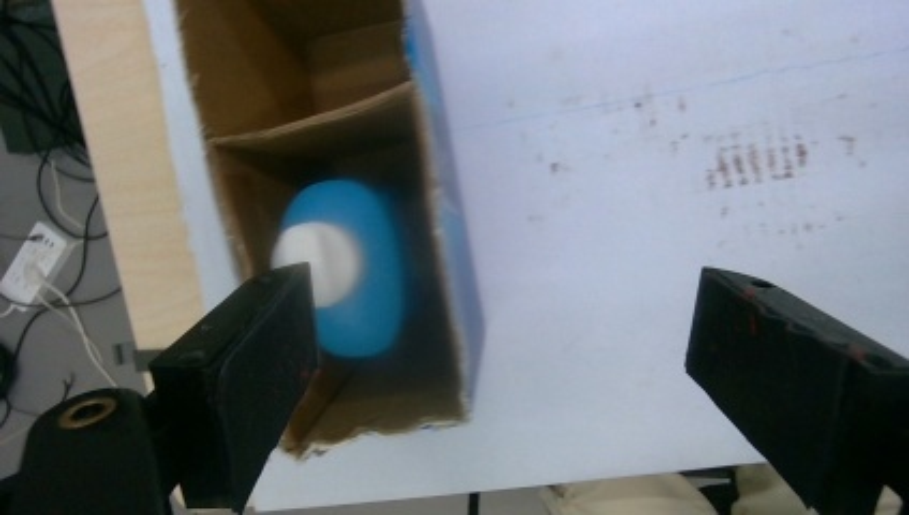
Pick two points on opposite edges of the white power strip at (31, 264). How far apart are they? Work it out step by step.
Physical size ≈ 10.1 cm
Endpoints: (18, 256), (52, 277)
Size in pixels = √((52 − 18)² + (277 − 256)²) = 40 px
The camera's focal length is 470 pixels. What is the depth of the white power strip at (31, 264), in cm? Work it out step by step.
Depth = focal length × physical size ÷ size in pixels = 470 × 10.1 ÷ 40 = 118.7 cm
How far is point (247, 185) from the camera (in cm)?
22.9
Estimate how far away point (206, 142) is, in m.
0.204
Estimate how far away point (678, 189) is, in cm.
35.3
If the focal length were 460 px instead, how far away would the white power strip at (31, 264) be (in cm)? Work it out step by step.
Depth = focal length × physical size ÷ size in pixels = 460 × 10.1 ÷ 40 = 116.2 cm
